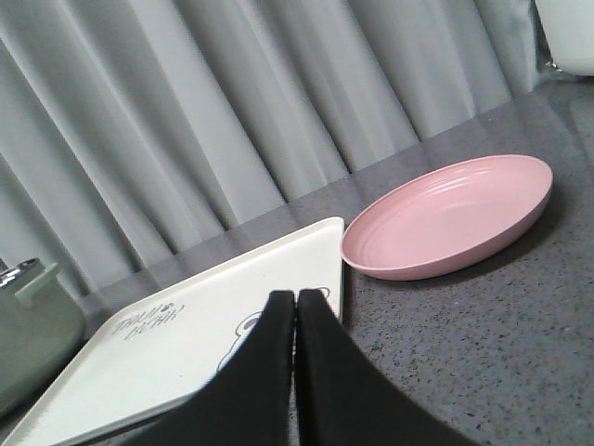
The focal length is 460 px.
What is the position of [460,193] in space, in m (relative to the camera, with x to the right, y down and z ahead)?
(0.169, -0.016, 0.477)

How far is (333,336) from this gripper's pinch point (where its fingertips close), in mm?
31

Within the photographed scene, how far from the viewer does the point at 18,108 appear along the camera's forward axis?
83.9 cm

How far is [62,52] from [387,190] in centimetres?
60.1

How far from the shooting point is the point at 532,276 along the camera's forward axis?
32.3 centimetres

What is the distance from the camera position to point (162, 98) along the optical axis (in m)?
0.798

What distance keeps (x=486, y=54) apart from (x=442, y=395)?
0.606 metres

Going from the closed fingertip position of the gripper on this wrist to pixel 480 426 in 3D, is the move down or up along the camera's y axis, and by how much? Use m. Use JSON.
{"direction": "down", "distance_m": 0.082}

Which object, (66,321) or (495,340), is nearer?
(495,340)

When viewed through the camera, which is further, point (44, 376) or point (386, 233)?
point (44, 376)

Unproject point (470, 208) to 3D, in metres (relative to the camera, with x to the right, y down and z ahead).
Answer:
(0.167, 0.000, 0.446)

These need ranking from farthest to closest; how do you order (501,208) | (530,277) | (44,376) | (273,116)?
(273,116) → (44,376) → (501,208) → (530,277)

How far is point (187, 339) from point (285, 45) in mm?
483

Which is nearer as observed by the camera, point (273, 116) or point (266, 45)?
point (266, 45)

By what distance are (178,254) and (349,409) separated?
859 mm

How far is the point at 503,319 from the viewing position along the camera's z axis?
0.298 metres

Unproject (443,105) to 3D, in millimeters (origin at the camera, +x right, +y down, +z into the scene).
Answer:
(240, -170, 758)

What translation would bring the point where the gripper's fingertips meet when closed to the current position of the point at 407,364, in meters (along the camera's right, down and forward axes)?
(0.073, 0.072, 0.182)

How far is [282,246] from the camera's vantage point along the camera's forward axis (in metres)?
0.607

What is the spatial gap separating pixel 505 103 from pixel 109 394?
684mm

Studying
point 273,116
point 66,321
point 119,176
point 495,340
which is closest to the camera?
point 495,340

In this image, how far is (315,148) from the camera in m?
0.791

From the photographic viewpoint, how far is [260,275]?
0.559 metres

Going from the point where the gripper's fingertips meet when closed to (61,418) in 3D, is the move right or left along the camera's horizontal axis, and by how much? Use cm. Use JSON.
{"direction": "left", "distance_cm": 24.0}

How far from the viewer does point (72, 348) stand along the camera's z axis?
612 mm

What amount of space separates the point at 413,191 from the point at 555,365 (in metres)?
0.289

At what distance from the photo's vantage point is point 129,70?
0.783 metres
